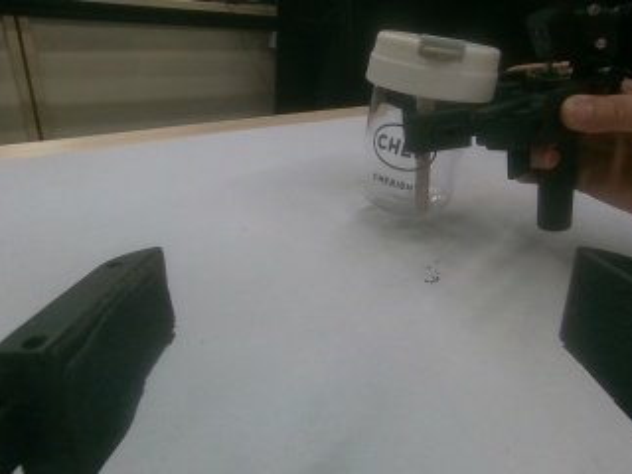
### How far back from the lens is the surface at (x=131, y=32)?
139.5 centimetres.

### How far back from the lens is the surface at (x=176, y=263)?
25.6 centimetres.

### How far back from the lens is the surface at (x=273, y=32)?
172.3 centimetres.

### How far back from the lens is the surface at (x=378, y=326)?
22.6 centimetres.

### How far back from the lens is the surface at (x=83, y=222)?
28.7 centimetres.

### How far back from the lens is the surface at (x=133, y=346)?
7.6 centimetres.

